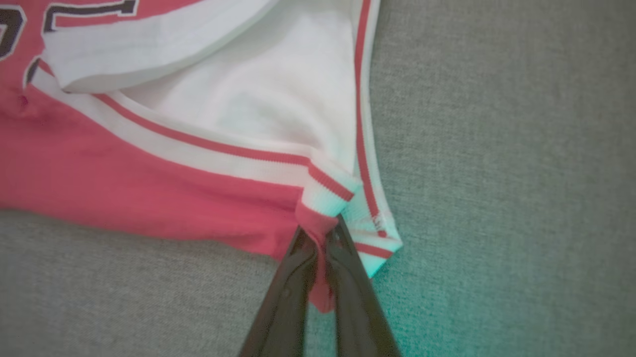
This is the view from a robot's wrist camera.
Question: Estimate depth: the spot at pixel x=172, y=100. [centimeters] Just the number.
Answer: 10.9

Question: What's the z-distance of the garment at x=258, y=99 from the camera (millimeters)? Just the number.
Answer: 105

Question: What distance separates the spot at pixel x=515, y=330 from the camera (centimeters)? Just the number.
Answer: 9.7

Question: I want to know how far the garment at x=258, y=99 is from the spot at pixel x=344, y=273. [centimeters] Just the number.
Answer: 8.0

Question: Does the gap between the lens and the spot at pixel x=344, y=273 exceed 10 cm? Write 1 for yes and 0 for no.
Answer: 0

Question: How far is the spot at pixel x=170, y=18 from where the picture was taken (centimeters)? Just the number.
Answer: 11.1

